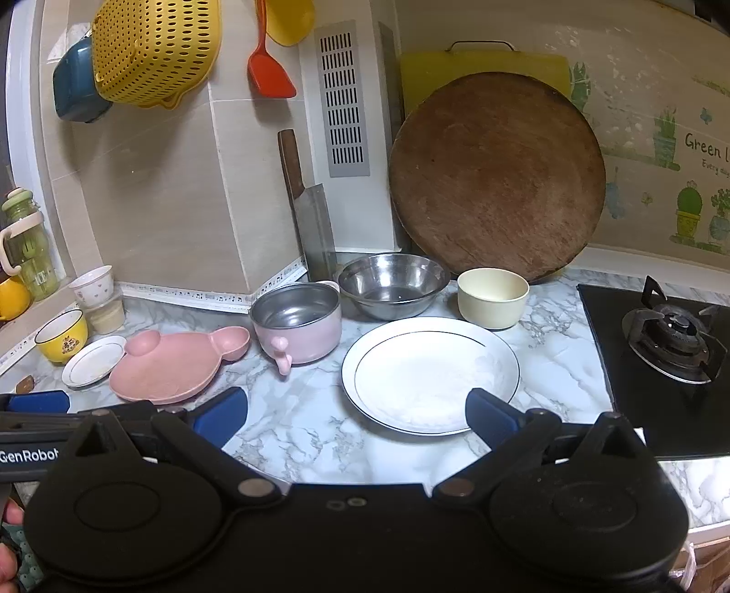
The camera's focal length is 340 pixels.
narrower than 51 millimetres, the pink steel-lined pot at (277, 318)?
[A] No
[B] Yes
[A] No

Kindly provide the distance between the pink steel-lined pot at (277, 318) and the small white plate at (100, 357).
[A] 123 millimetres
[B] 69 millimetres
[C] 217 millimetres
[D] 385 millimetres
[D] 385 millimetres

Calculate the distance from the pink bear-shaped plate at (160, 369) to the large white plate at (409, 373).
[A] 187 millimetres
[B] 95 millimetres
[C] 369 millimetres
[C] 369 millimetres

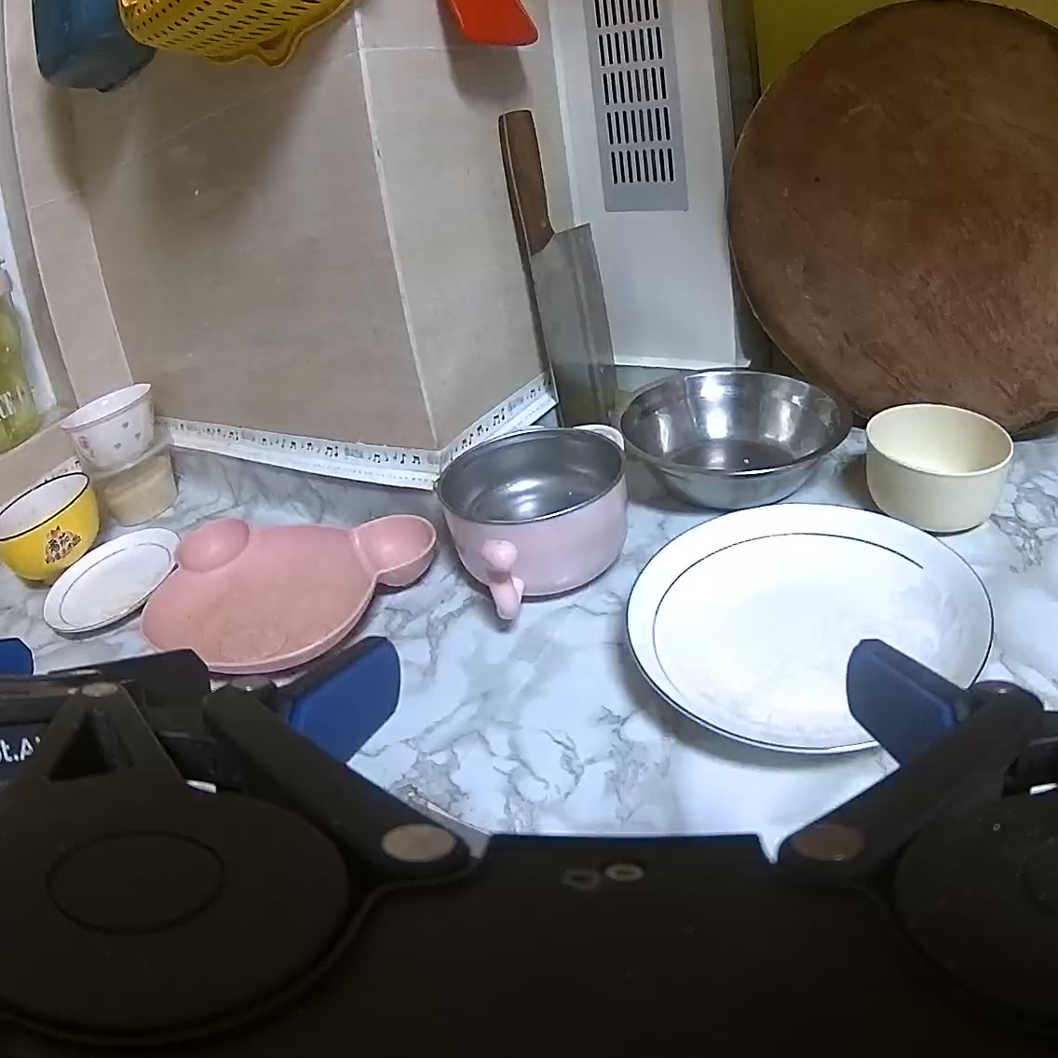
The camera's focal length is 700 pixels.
Kindly provide the distance between the cream bowl at (922, 475) and the pink steel-lined pot at (539, 535).
[A] 162 millimetres
[B] 391 millimetres
[C] 252 millimetres
[C] 252 millimetres

Calculate the distance from the small white plate at (120, 572) to the pink bear-shaped plate at (260, 602).
[A] 329 millimetres
[B] 211 millimetres
[B] 211 millimetres

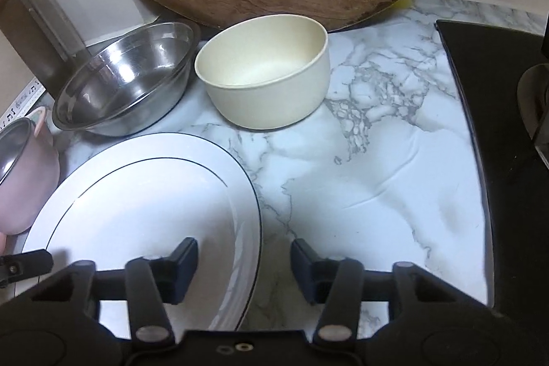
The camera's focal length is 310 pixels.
Kindly provide the distance between the cream bowl at (264, 70) and the large white plate at (153, 190).
[A] 158 millimetres
[B] 75 millimetres
[A] 158 millimetres

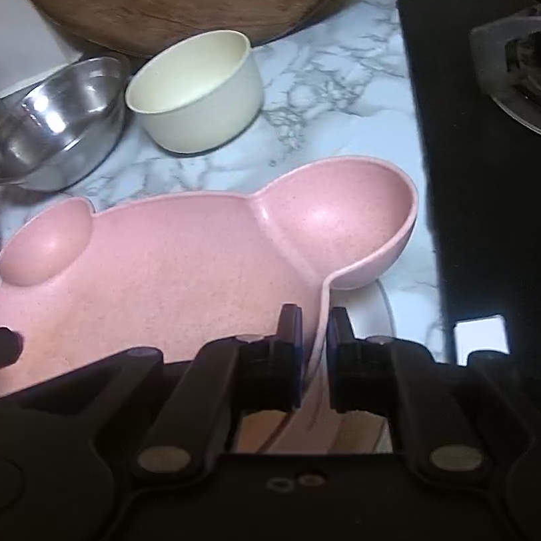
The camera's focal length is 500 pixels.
Kindly provide the distance between the steel bowl at (65, 124) and the cream bowl at (188, 112).
[A] 215 millimetres
[B] 454 millimetres
[A] 215 millimetres

